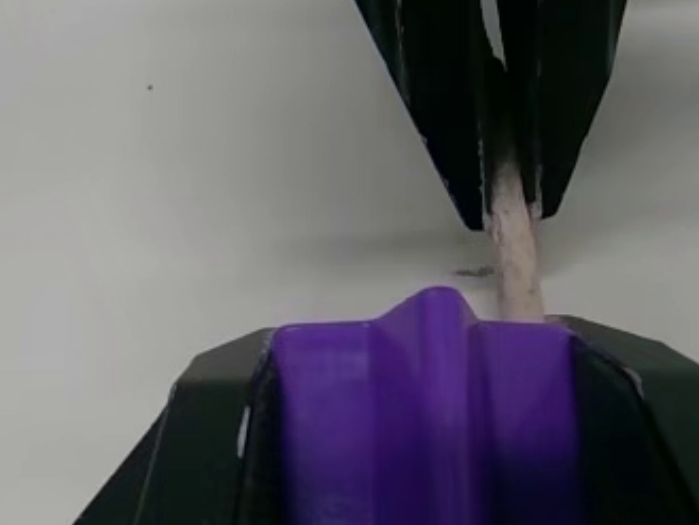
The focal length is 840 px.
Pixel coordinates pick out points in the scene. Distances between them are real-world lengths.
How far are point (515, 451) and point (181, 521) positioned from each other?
35mm

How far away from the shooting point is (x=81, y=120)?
127 mm

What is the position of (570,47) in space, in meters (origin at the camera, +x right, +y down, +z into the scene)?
(0.023, -0.023, 0.089)

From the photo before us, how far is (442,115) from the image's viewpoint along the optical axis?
9.1 centimetres

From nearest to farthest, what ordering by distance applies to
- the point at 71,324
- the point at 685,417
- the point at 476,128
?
1. the point at 685,417
2. the point at 476,128
3. the point at 71,324

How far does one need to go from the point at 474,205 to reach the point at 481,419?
2.7 cm

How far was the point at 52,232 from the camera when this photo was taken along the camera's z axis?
11.9 centimetres

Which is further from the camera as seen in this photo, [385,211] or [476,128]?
[385,211]

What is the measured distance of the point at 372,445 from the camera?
8.2 cm

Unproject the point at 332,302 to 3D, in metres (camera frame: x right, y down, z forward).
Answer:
(-0.002, 0.006, 0.113)

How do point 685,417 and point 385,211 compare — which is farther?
point 385,211

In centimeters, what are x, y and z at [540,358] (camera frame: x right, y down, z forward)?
(2.0, 1.0, 8.7)

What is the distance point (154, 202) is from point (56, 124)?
0.022m

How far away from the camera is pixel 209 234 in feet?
0.388

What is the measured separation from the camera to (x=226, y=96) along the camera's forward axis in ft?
0.421

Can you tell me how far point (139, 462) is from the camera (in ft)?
0.229

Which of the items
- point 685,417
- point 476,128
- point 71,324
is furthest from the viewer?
point 71,324

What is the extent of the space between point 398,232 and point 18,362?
2.16 inches

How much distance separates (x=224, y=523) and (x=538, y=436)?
35 mm

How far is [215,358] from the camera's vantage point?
0.279ft

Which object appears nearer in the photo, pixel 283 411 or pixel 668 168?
pixel 283 411

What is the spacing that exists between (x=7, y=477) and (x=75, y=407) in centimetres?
1.2

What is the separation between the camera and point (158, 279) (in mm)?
115
